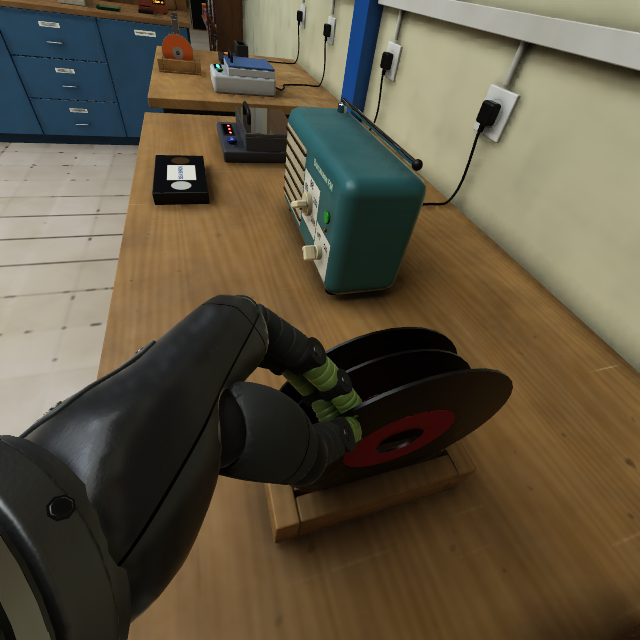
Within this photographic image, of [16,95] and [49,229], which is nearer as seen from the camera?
[49,229]

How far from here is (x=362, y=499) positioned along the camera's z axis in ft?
0.922

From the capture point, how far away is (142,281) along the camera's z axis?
503 millimetres

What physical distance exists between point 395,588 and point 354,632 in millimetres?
46

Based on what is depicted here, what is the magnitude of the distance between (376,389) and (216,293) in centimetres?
33.7

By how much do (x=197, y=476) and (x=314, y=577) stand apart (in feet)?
0.901

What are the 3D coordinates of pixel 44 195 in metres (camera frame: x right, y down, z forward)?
(-1.830, -0.827, 2.224)

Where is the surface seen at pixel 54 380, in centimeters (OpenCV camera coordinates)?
(-104.6, 23.8, 131.9)

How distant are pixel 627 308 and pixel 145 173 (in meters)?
0.936

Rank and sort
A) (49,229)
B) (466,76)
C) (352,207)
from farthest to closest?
(49,229) → (466,76) → (352,207)

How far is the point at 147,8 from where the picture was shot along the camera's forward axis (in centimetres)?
253.8

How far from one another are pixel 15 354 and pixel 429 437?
174.3 centimetres

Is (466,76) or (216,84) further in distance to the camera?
(216,84)

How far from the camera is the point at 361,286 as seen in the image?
1.669ft

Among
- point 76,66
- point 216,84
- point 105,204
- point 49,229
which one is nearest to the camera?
point 216,84

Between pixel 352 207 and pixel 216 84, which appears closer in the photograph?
pixel 352 207

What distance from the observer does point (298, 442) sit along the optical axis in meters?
0.108

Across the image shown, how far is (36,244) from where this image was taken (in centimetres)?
187.1

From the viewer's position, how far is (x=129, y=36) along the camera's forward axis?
7.946 ft

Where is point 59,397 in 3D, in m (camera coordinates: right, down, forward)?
(-0.991, 0.295, 1.273)

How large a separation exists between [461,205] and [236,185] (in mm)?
533

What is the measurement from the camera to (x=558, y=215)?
1.927 ft

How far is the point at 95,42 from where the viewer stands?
239.8 cm
